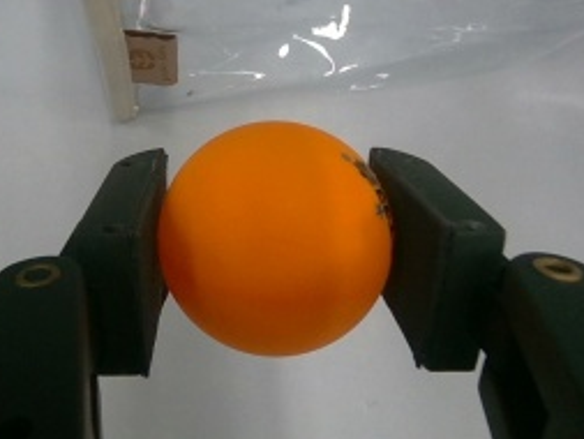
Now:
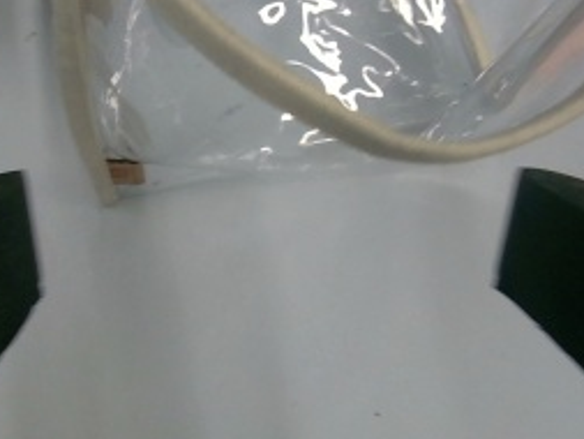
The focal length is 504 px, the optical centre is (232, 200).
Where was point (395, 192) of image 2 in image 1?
[519, 117]
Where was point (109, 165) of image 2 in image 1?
[129, 40]
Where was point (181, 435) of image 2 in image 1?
[212, 437]
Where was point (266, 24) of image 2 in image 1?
out of view
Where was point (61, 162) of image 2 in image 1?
[62, 63]
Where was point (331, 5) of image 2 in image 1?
out of view
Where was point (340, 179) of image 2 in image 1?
[442, 96]
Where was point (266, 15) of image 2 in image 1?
out of view
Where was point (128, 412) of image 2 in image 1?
[139, 401]
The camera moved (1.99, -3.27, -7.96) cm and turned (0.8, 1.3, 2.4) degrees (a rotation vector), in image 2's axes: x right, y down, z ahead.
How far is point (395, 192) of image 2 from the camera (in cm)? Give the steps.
Same point in image 1: (519, 117)
Lens distortion: small
Without the rotation = (519, 117) rotated by (-0.8, -1.3, -2.4) degrees = (500, 114)
Shift in x = 500 - 395 = 105 px
Pixels from centre = 500 - 232 = 268 px
Depth = (focal length * move right - pixels from centre * move ahead) / shift = (504 * 1.99 - 268 * (-7.96)) / 105 = (1002.96 - (-2133.28)) / 105 = 3136.24 / 105 = 29.9 cm
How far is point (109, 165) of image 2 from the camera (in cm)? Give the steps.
Same point in image 1: (129, 40)
Lens distortion: small
Without the rotation = (129, 40) rotated by (-0.8, -1.3, -2.4) degrees = (111, 52)
Shift in y = 52 - 165 = -113 px
Pixels from centre = 52 - 200 = -148 px
Depth = (focal length * move down - pixels from centre * move ahead) / shift = (504 * (-3.27) - (-148) * (-7.96)) / (-113) = (-1648.08 - 1178.08) / (-113) = -2826.16 / (-113) = 25.0 cm
